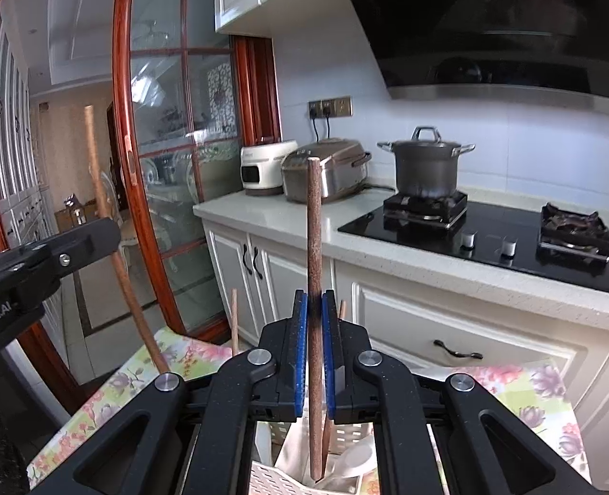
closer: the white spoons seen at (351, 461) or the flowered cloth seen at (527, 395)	white spoons
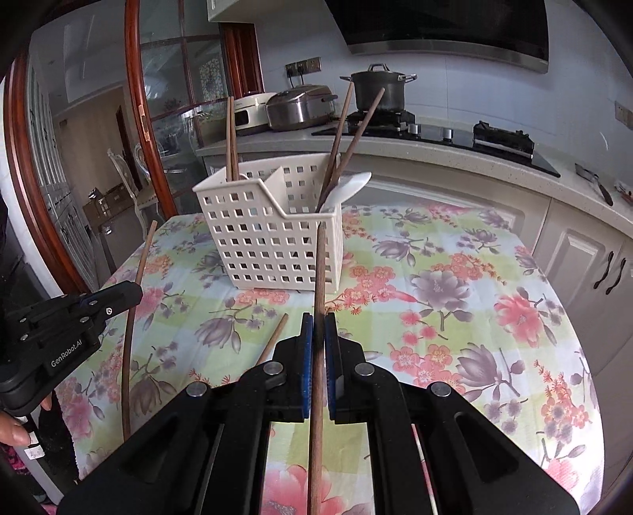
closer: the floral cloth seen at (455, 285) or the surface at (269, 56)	floral cloth seen at (455, 285)
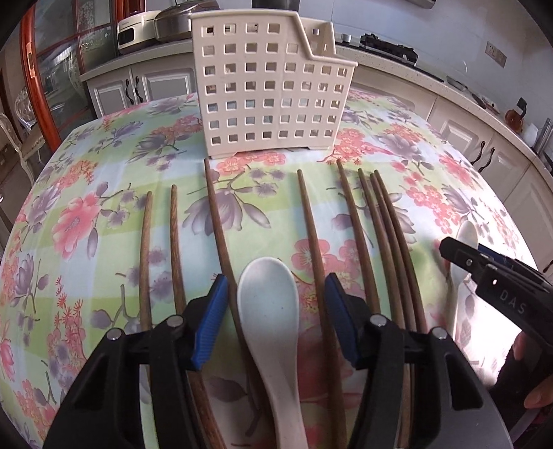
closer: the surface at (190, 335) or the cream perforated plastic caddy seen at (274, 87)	surface at (190, 335)
